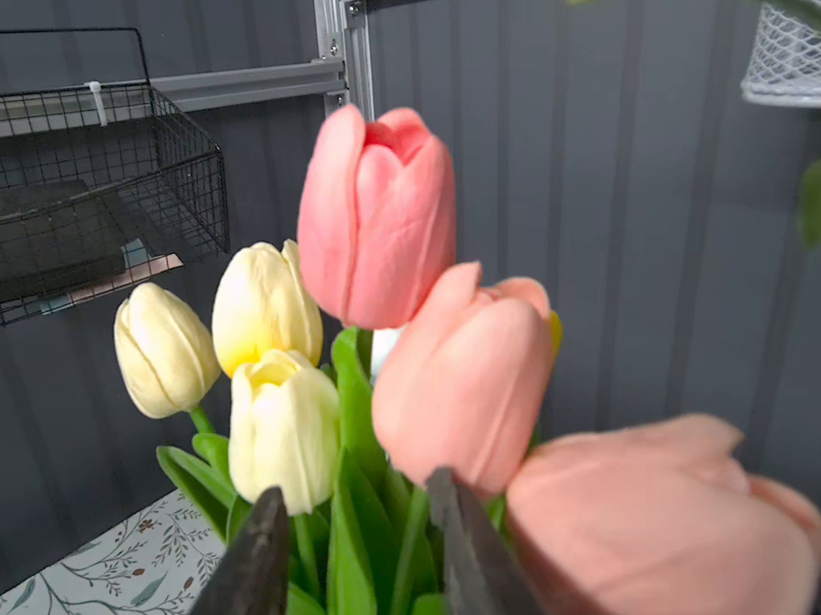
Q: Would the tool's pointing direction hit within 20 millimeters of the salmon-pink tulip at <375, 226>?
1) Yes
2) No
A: 2
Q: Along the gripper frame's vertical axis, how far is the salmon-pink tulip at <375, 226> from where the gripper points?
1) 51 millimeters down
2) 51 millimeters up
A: 2
